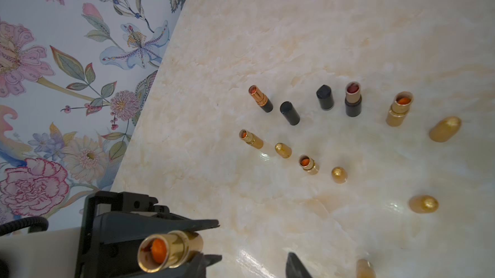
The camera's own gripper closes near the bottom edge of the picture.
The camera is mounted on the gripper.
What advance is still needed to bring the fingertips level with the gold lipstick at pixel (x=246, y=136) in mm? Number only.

232

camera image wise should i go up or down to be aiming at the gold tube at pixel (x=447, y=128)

up

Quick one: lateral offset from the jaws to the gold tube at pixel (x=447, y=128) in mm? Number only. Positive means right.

220

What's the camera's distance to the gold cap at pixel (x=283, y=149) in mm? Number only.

296

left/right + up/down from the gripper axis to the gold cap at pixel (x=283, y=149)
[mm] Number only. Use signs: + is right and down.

(59, 31)

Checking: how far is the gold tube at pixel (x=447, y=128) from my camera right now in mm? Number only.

204

